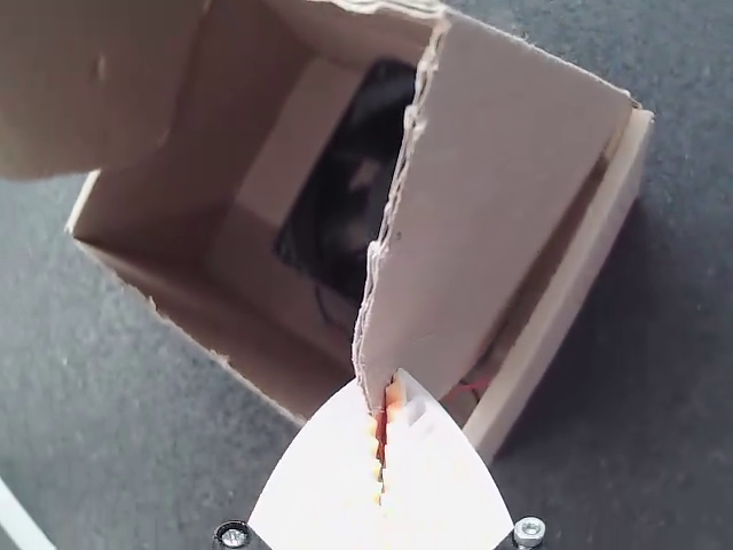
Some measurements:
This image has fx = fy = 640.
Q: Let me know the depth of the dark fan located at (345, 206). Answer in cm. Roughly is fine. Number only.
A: 26
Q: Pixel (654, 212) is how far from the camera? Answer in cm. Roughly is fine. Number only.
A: 23
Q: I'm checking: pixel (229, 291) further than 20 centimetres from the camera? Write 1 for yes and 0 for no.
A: 1
